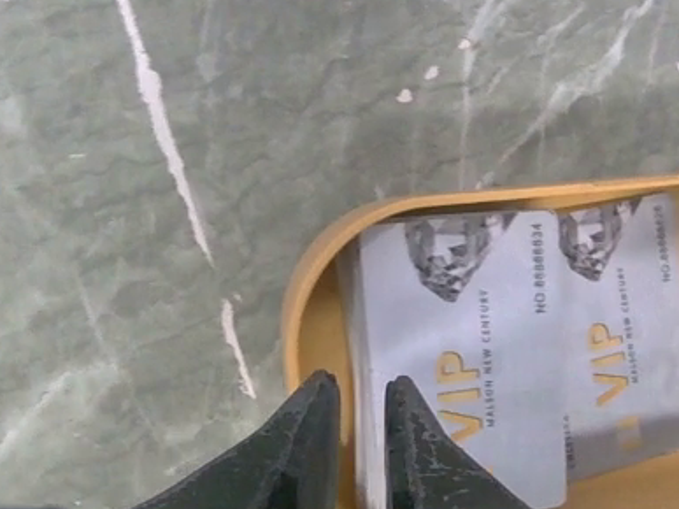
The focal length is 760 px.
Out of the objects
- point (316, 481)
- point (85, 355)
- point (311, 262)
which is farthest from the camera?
point (85, 355)

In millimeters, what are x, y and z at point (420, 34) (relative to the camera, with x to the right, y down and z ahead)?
(24, -65, 226)

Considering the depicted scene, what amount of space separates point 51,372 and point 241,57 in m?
0.104

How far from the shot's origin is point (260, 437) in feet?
0.350

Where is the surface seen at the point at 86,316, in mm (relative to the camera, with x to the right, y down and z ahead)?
(-71, 18, 219)

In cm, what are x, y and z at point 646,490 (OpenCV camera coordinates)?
(9.5, 7.3, 22.5)

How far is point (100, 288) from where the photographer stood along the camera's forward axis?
218 millimetres

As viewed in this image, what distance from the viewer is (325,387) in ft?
0.431

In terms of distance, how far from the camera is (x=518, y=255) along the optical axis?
0.666ft

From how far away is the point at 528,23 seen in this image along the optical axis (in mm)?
231

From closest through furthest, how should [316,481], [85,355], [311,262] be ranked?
1. [316,481]
2. [311,262]
3. [85,355]

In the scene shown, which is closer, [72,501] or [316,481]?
[316,481]

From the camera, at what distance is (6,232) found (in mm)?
213

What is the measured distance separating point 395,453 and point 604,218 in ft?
0.515

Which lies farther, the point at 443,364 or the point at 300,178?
the point at 300,178

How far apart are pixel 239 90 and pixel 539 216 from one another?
91 mm

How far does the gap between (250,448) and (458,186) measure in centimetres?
14.6

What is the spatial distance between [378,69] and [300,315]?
8.2cm

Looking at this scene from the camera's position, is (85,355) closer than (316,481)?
No

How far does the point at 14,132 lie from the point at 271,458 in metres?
0.151

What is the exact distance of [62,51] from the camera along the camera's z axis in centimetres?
21.2

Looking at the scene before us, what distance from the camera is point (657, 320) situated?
23.8cm

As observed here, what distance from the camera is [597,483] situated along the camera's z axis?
231 mm
